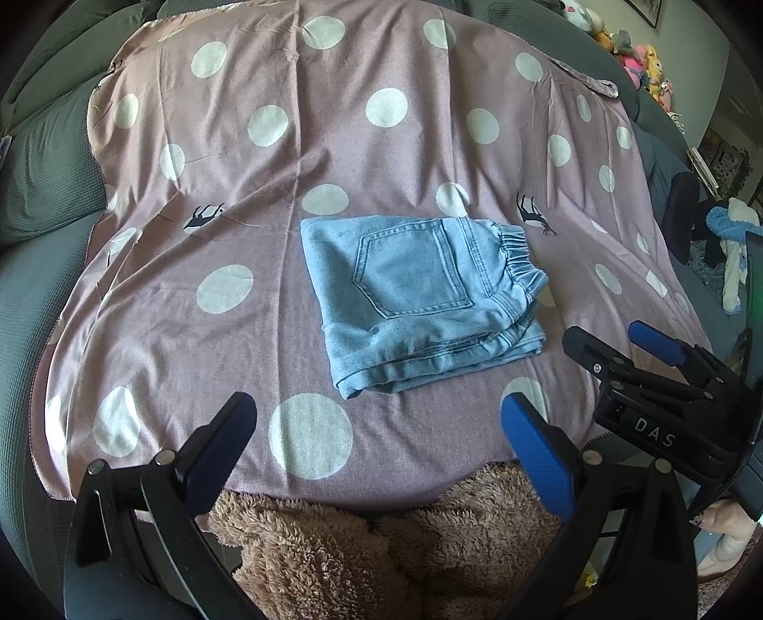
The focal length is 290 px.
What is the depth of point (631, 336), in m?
0.176
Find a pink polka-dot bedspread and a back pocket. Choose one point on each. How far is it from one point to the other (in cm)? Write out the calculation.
Pink polka-dot bedspread: pixel (234, 123), depth ≈ 35.6 cm
Back pocket: pixel (406, 272), depth ≈ 28.0 cm
Offset across the image ≈ 37.1 cm
Depth offset = 35.6 − 28.0 = 7.6 cm
Distance = √(offset across the image² + depth offset²) = √(37.1² + 7.6²) = 37.9 cm
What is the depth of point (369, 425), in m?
0.224
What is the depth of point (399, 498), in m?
0.203
